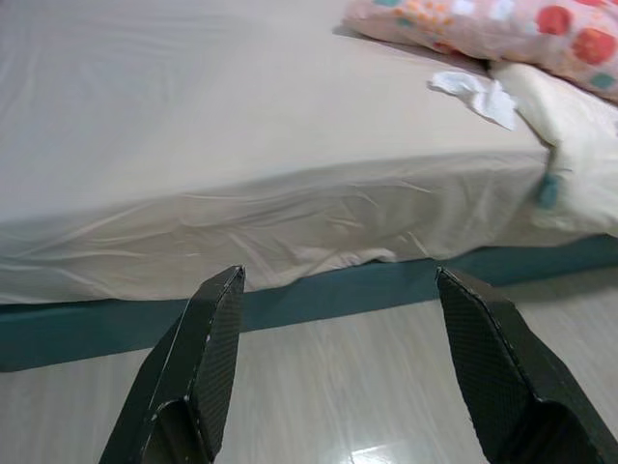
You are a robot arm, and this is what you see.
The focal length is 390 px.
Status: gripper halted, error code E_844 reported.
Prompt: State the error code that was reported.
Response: The reported error code is E_844.

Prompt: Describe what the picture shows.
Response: Two black gripper fingers point toward a bed with a pale sheet, a crumpled white tissue and pillows on it, above a light, shiny floor.

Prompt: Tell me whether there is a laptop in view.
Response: No, there is no laptop in view.

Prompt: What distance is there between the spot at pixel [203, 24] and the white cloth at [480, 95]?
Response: approximately 62.1 cm

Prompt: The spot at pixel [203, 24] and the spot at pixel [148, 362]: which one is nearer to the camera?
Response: the spot at pixel [148, 362]

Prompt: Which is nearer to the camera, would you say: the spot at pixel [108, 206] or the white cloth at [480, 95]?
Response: the spot at pixel [108, 206]

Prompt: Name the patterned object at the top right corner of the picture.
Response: A pink pillow

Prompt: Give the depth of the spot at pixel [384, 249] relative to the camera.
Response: approximately 77.9 cm

